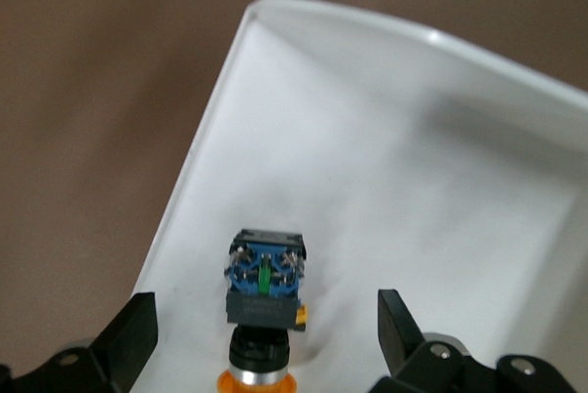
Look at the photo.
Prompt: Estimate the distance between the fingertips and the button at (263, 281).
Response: The gap from the gripper tips to the button at (263, 281) is around 2.3 centimetres.

